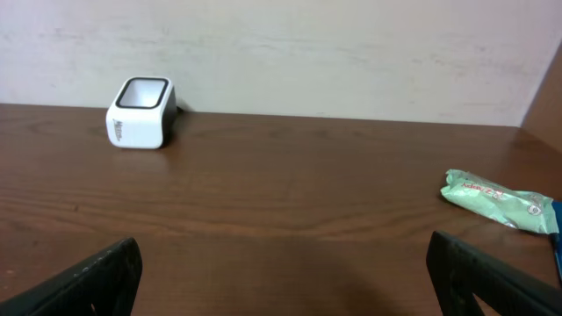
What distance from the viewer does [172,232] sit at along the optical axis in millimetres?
321

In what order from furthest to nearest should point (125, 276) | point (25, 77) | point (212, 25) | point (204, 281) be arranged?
point (25, 77) → point (212, 25) → point (204, 281) → point (125, 276)

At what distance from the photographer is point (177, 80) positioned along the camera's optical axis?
1.873ft

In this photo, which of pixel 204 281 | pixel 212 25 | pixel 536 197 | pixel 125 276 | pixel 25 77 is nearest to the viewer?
pixel 125 276

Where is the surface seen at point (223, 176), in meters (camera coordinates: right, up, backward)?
(-0.080, -0.029, -0.417)

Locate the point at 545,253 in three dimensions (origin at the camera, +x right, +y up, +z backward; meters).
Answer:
(0.304, -0.110, -0.321)

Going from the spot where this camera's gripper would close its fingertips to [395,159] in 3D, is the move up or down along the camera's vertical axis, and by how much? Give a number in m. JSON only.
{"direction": "up", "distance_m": 0.031}

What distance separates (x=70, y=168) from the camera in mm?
414

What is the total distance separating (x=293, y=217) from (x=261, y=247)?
6.1cm

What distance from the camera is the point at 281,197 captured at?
384 mm

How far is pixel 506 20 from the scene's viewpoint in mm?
510

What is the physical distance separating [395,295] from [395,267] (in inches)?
1.33

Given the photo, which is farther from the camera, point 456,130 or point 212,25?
point 456,130

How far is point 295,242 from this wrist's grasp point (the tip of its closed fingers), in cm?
23.2

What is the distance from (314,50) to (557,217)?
0.43m

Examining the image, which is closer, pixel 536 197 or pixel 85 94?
pixel 536 197

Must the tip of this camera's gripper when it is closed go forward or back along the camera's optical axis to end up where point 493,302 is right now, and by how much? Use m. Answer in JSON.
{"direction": "back", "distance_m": 0.027}

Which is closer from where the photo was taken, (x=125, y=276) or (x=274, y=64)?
(x=125, y=276)

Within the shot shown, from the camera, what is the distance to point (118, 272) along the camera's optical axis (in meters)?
0.08

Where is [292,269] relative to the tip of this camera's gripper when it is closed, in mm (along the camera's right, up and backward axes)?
(15, -79, -193)

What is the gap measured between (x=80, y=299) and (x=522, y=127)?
2.628 ft

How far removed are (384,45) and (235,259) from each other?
46.3 cm

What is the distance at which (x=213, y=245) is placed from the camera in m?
0.31

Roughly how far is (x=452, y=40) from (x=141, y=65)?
1.955ft

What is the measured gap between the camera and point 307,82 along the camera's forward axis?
57.1 cm

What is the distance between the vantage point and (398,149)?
1.679 ft

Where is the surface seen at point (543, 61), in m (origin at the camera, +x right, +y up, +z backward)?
(0.511, 0.185, -0.546)
